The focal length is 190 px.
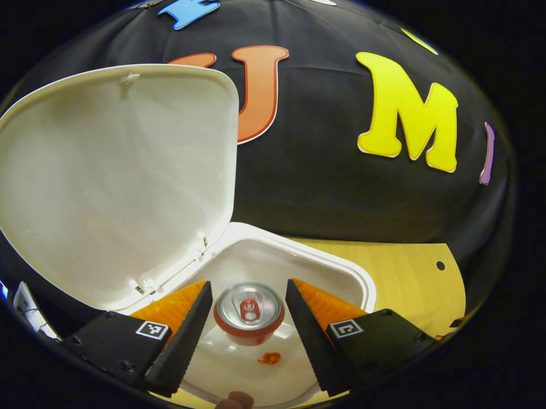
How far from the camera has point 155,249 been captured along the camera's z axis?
0.116m

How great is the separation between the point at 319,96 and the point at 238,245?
0.336 meters

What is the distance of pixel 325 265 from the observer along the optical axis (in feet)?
0.530

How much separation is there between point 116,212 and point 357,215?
476 millimetres

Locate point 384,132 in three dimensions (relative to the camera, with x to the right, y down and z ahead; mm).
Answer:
(241, -174, 306)

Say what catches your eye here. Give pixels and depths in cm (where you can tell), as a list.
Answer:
- white plastic desktop garbage bin [344,271]: 15.2 cm
- white hinged plastic lid [111,176]: 6.9 cm
- small orange scrap [269,358]

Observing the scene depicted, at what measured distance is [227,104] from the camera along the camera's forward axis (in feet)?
0.407

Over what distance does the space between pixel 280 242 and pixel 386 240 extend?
496mm

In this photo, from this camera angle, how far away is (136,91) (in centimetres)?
5.7

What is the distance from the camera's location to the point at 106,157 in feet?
0.201

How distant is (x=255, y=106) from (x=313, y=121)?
119mm

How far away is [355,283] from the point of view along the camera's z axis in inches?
5.64

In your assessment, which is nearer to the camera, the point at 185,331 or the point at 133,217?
the point at 185,331

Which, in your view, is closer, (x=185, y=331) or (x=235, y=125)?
(x=185, y=331)

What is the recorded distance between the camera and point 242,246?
19.6cm

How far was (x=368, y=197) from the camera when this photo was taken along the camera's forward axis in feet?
1.302

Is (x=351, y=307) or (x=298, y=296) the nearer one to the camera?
(x=351, y=307)

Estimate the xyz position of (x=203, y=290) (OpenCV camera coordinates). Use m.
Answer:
(-0.051, 0.075, 0.116)
